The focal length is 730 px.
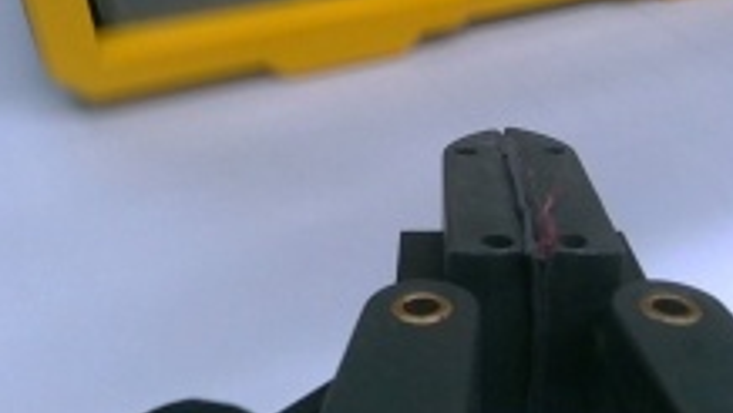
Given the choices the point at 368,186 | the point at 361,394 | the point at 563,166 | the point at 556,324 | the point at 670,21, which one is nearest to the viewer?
the point at 361,394

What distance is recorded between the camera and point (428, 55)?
293mm

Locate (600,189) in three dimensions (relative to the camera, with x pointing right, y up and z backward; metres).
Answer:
(0.076, 0.005, -0.231)

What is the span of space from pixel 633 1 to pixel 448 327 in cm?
30.8

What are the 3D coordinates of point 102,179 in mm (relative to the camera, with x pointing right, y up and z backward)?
(-81, 9, -233)

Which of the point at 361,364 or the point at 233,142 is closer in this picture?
the point at 361,364

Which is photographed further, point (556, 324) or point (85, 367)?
point (85, 367)

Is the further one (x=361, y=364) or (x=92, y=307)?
(x=92, y=307)

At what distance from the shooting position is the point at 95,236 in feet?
0.704

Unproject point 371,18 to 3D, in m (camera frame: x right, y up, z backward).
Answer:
(0.002, 0.072, -0.274)

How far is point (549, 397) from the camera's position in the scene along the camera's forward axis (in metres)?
0.086

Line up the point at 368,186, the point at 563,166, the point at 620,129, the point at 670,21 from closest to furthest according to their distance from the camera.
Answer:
the point at 563,166, the point at 368,186, the point at 620,129, the point at 670,21

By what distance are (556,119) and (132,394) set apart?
0.548 ft

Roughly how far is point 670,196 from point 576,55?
0.294ft

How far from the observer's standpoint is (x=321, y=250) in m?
0.211

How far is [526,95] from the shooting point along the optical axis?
272mm

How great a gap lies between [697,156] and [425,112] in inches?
3.82

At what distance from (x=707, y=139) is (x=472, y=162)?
17.4 cm

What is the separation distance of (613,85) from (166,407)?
0.251m

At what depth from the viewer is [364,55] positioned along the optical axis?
28.3 cm

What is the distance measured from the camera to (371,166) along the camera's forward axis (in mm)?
240

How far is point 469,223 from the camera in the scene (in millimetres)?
91

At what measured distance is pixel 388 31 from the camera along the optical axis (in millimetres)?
281
